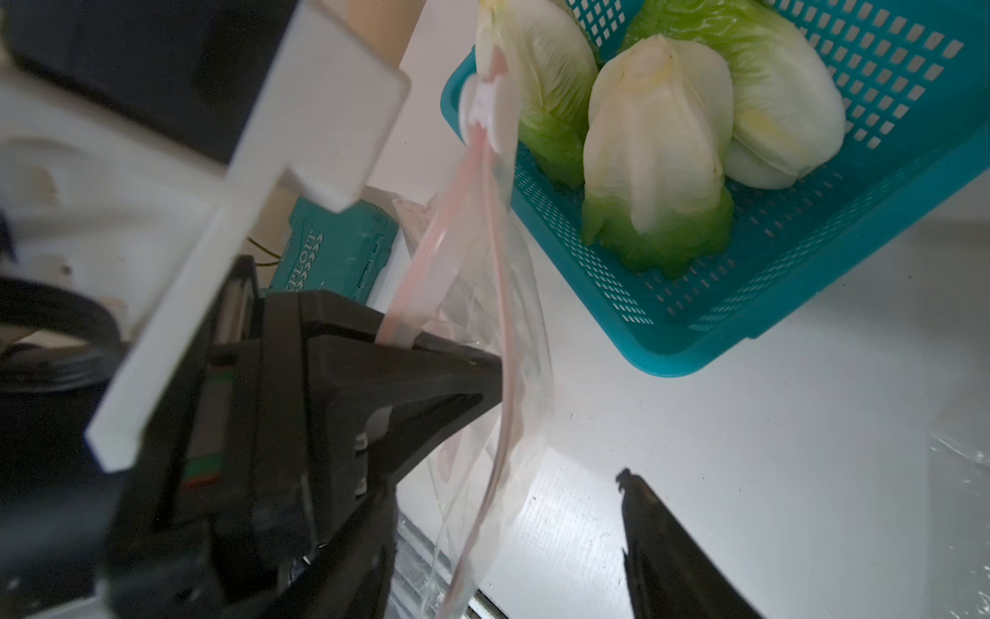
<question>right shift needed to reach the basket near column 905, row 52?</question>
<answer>yes</answer>
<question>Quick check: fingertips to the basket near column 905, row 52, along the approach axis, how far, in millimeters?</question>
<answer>Roughly 205 millimeters.</answer>
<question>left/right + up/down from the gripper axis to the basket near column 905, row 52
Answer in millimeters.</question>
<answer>Right 256 millimeters, up 123 millimeters.</answer>
